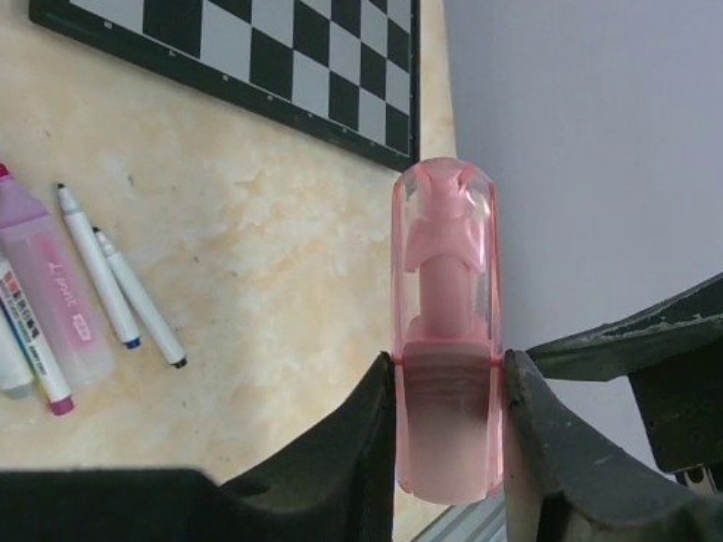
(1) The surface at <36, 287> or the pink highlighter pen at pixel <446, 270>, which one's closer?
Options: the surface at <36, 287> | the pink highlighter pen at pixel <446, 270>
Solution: the pink highlighter pen at pixel <446, 270>
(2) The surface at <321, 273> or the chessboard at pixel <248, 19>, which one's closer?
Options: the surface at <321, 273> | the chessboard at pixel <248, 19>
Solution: the chessboard at pixel <248, 19>
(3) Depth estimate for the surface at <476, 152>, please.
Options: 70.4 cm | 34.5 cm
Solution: 70.4 cm
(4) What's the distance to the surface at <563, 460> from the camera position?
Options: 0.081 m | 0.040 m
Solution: 0.081 m
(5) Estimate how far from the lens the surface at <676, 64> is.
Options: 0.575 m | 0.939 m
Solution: 0.575 m
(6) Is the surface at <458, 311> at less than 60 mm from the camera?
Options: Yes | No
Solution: No
